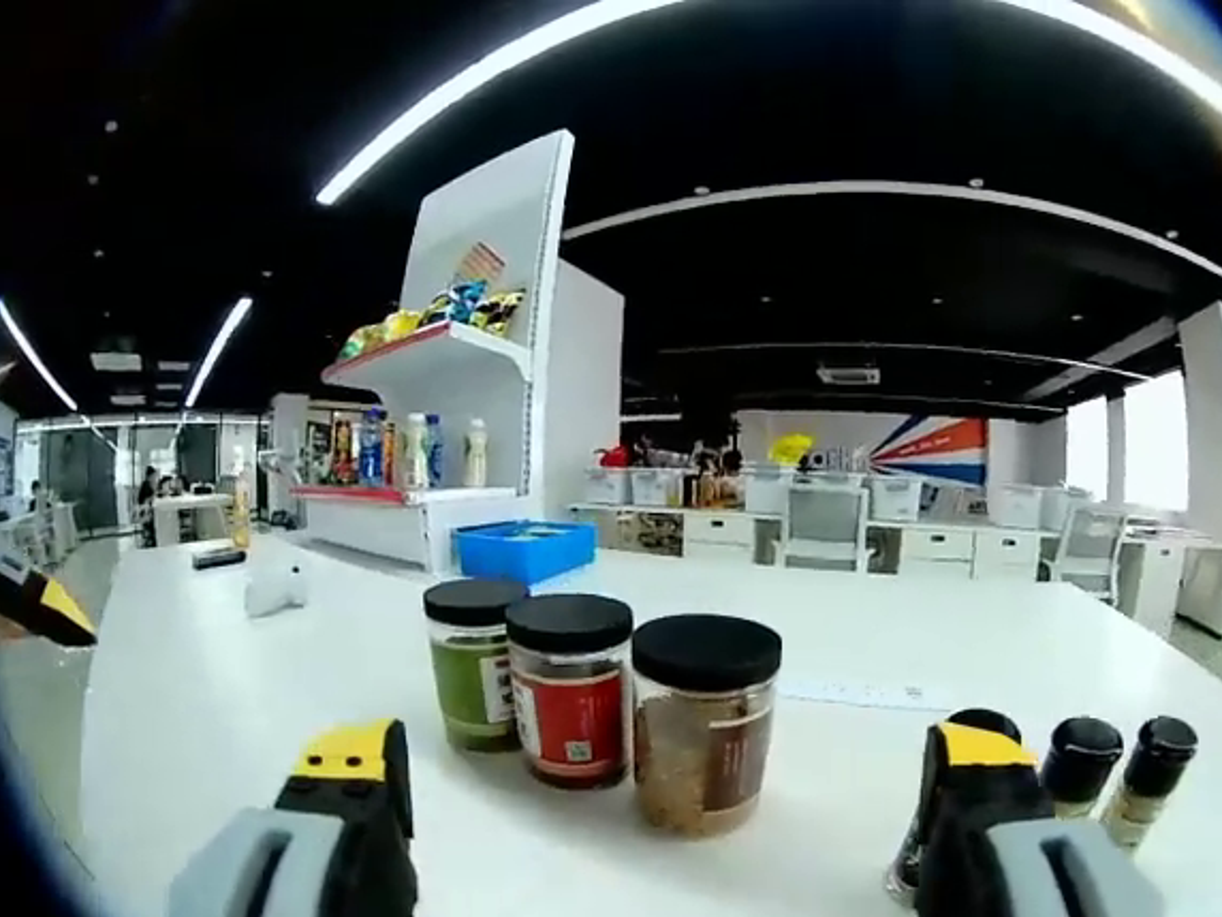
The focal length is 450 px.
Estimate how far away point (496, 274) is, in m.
1.145
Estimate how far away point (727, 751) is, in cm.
21.5
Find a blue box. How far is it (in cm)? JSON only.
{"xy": [520, 550], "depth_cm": 80.0}
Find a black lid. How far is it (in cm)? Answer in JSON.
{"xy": [695, 653], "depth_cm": 22.9}
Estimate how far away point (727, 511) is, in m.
2.416
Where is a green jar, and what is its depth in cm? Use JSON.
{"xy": [466, 629], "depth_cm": 27.8}
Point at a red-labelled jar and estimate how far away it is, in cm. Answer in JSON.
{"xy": [567, 640], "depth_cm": 24.8}
